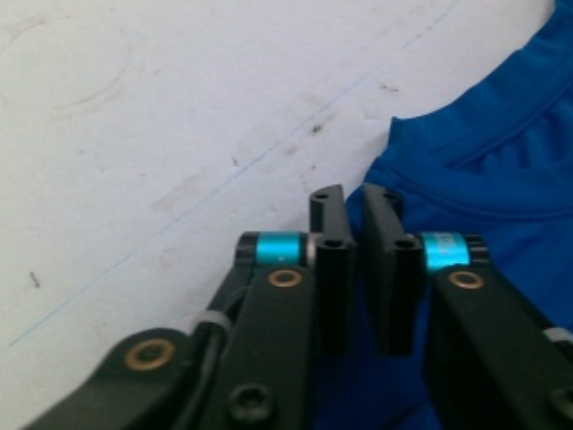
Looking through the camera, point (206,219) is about 12.0cm away.
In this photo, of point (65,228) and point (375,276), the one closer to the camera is point (375,276).
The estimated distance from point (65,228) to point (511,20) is 18.4cm.
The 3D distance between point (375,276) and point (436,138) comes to 5.5cm.
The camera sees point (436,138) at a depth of 11.6cm.
